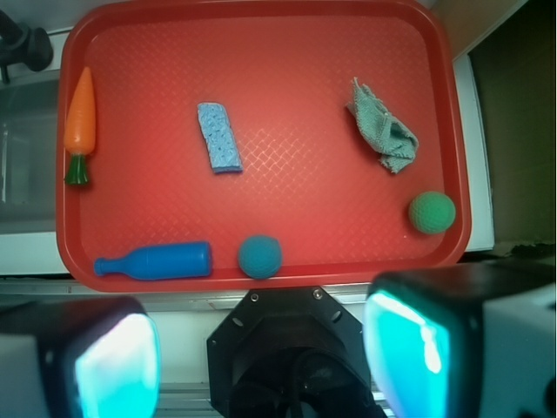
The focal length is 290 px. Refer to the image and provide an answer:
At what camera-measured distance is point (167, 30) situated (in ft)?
0.96

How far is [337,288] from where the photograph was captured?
27.4 cm

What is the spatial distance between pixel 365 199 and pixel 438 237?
0.08 m

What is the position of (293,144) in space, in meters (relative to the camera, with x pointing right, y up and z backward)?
(0.029, 0.068, -0.288)

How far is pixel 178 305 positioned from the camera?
279mm

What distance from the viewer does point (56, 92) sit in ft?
0.97

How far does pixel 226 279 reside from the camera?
26.3 cm

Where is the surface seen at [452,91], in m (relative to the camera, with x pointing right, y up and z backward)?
(0.187, 0.122, -0.272)

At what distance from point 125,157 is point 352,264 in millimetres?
249

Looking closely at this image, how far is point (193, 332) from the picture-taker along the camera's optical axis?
0.28m

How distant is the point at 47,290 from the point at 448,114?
447 millimetres

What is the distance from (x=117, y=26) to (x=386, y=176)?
1.064 feet

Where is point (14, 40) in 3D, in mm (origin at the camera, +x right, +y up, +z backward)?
(-260, 179, -260)

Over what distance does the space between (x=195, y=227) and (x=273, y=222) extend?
0.251 ft

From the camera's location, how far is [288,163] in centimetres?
28.6

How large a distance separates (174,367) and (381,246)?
0.24 meters

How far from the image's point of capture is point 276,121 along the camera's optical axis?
289mm

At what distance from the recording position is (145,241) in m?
0.28
